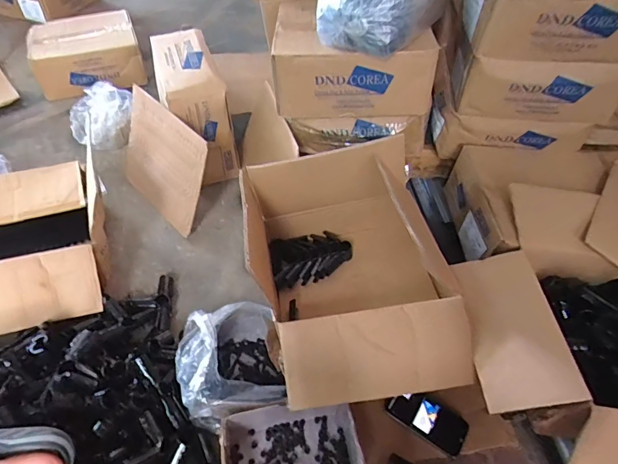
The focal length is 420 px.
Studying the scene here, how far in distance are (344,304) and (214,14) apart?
1615mm

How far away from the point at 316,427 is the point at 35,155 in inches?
43.17

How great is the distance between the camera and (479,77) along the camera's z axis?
932 millimetres

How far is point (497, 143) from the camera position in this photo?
1.01 metres

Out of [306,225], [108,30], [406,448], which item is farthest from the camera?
[108,30]

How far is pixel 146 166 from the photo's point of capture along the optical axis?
3.597 ft

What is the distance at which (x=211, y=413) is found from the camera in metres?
0.68

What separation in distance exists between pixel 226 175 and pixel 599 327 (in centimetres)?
89.0

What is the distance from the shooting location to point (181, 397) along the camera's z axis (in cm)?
68.5

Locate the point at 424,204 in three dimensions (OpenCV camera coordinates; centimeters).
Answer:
(31.1, -7.3, 113.0)

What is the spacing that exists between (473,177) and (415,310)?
429 millimetres

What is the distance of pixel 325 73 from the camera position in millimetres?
840

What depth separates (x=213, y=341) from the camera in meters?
0.71

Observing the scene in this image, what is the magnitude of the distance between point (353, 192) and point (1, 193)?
0.77m

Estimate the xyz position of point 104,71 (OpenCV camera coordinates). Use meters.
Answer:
(-0.677, -0.531, 1.385)

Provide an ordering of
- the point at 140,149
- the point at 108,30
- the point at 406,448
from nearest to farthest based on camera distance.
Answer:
1. the point at 406,448
2. the point at 140,149
3. the point at 108,30

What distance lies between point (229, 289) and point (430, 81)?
62.0cm

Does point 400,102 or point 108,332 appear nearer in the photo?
point 108,332

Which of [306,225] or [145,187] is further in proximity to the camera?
[145,187]

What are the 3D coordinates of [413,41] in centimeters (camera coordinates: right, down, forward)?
(20.6, -37.7, 82.6)

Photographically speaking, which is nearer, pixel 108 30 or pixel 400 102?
pixel 400 102

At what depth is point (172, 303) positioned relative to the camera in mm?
912

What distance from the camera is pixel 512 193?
32.85 inches
